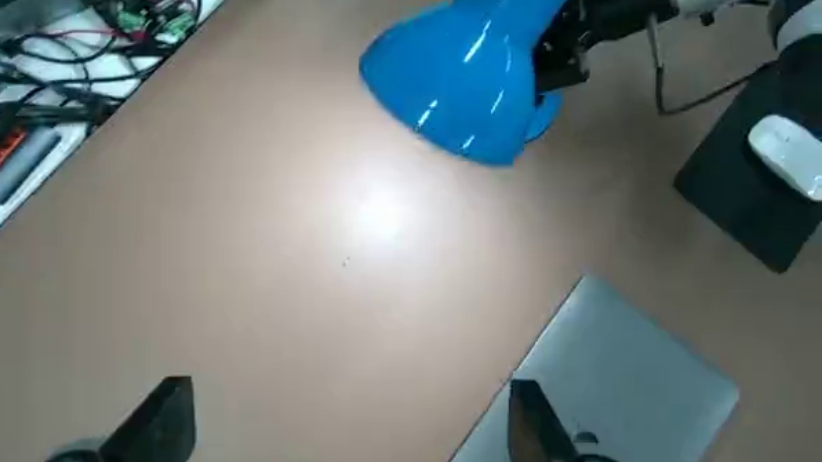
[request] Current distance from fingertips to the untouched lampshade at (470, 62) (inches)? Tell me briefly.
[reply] Close to 7.5in.
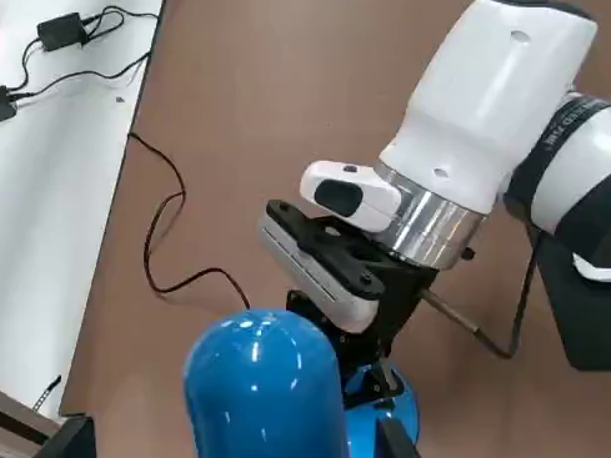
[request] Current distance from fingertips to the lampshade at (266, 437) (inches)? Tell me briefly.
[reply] Close to 0.4in.
